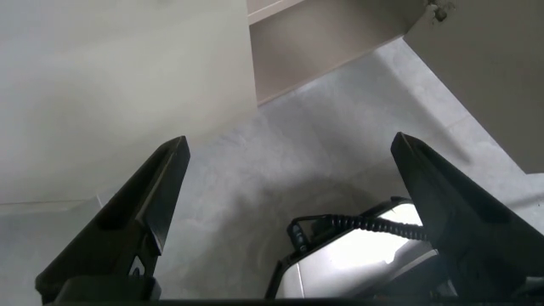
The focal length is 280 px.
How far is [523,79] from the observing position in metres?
0.441

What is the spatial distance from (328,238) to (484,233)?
39.2 centimetres

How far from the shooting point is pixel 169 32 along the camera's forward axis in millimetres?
221

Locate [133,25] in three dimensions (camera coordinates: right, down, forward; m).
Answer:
(-0.098, -0.092, 0.194)

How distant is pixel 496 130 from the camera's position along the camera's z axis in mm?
540

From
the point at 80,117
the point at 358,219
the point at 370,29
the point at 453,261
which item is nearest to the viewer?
the point at 453,261

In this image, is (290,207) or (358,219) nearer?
(358,219)

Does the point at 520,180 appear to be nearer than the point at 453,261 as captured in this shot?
No

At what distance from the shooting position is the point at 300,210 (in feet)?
2.155

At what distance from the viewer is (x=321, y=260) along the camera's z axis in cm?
44.0

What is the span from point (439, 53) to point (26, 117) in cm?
63.7

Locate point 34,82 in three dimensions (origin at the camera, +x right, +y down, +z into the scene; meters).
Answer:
(-0.169, -0.052, 0.193)

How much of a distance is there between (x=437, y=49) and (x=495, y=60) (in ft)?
0.344

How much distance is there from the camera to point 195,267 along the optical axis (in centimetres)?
63.9

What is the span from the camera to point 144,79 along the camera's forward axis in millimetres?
264

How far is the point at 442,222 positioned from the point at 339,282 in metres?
0.400

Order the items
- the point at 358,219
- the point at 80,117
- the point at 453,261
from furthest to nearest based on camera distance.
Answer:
1. the point at 358,219
2. the point at 80,117
3. the point at 453,261

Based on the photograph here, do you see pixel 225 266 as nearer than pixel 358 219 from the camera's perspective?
No

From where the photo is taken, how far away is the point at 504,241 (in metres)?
0.073

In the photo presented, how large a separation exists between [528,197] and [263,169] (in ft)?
2.129

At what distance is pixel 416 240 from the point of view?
43.3 centimetres

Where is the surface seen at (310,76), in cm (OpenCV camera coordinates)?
(8.0, -16.1, 56.1)

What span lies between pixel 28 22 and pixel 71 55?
0.039m
